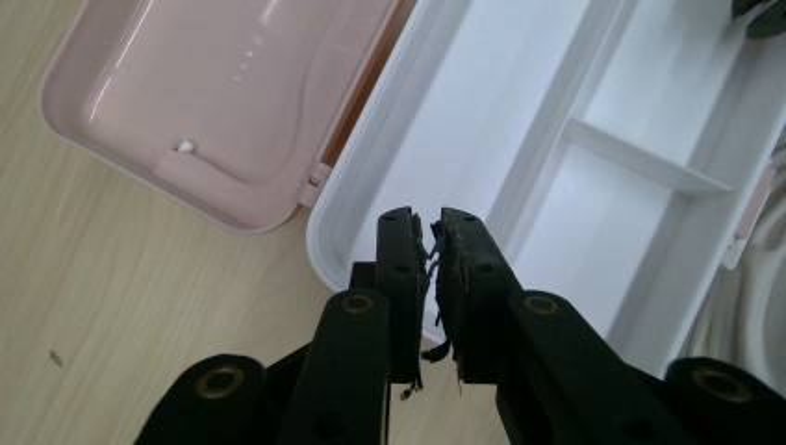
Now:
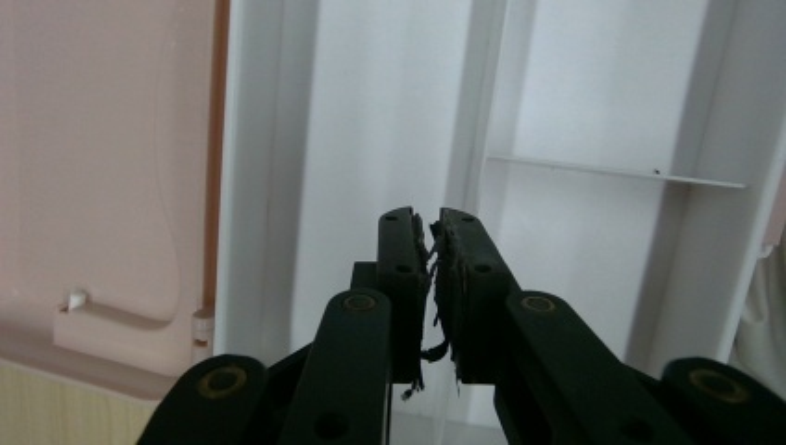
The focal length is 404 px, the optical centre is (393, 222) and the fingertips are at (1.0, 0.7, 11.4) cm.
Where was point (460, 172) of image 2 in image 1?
[534, 138]
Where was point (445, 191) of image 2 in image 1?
[519, 149]
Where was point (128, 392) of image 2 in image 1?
[223, 219]
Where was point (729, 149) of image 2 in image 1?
[727, 164]
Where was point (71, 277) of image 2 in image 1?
[184, 127]
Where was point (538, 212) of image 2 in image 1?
[583, 180]
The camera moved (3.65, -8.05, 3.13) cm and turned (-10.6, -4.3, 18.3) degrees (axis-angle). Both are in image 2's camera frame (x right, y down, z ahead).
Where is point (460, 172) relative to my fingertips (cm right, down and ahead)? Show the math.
Same point in image 1: (534, 138)
Lens distortion: small
Corrected for the turn = (534, 138) rotated by (10.6, 4.3, -18.3) degrees = (530, 3)
Disparity in y = 3 − 172 = -169 px
Pixels from centre = 3 − 222 = -219 px
Depth = (focal length × move down − pixels from centre × move ahead) / disparity = (404 × (-8.05) − (-219) × 3.13) / (-169) = (-3252.2 − (-685.47)) / (-169) = -2566.73 / (-169) = 15.2 cm
Right of the camera = (x − centre x) × depth / focal length = (460 − 393) × 15.2 / 404 = 2.5 cm
Down from the camera = (y − centre y) × depth / focal length = (172 − 222) × 15.2 / 404 = -1.9 cm
From the fingertips = (right, down, depth) − fingertips = (2.5, -1.9, 15.2) − (1.0, 0.7, 11.4) = (1.5, -2.6, 3.8) cm
Would the fingertips close on that exact spot? no
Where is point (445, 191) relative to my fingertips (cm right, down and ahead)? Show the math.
Same point in image 1: (519, 149)
Lens distortion: small
Corrected for the turn = (519, 149) rotated by (10.6, 4.3, -18.3) degrees = (517, 21)
Disparity in y = 21 − 191 = -170 px
Pixels from centre = 21 − 222 = -201 px
Depth = (focal length × move down − pixels from centre × move ahead) / disparity = (404 × (-8.05) − (-201) × 3.13) / (-170) = (-3252.2 − (-629.13)) / (-170) = -2623.07 / (-170) = 15.4 cm
Right of the camera = (x − centre x) × depth / focal length = (445 − 393) × 15.4 / 404 = 2.0 cm
Down from the camera = (y − centre y) × depth / focal length = (191 − 222) × 15.4 / 404 = -1.2 cm
From the fingertips = (right, down, depth) − fingertips = (2.0, -1.2, 15.4) − (1.0, 0.7, 11.4) = (1.0, -1.9, 4.0) cm
Would the fingertips close on that exact spot? no
